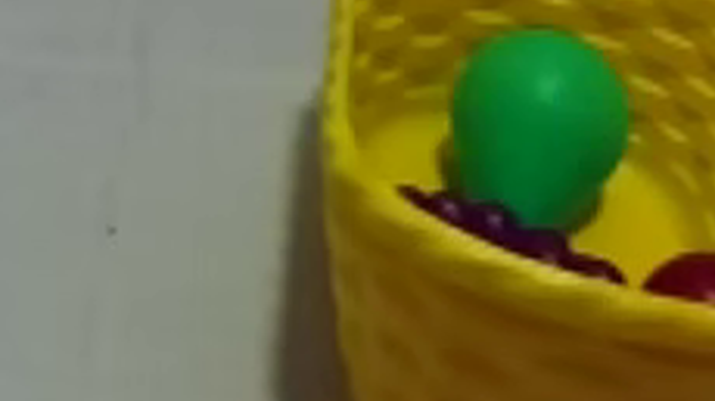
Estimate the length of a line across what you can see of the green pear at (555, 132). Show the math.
Physical span ≈ 6.1 cm
Endpoints: (455, 85), (620, 164)
Span in the image = √((620 - 455)² + (164 - 85)²) = 183 px
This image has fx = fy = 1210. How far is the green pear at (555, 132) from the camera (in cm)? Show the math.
Depth = focal length × physical span / span in the image = 1210 × 6.1 / 183 = 40.3 cm
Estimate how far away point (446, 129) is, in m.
0.436
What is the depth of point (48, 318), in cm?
35.9
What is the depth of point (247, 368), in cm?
35.9
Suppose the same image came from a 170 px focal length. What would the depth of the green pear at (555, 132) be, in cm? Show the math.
Depth = focal length × physical span / span in the image = 170 × 6.1 / 183 = 5.7 cm
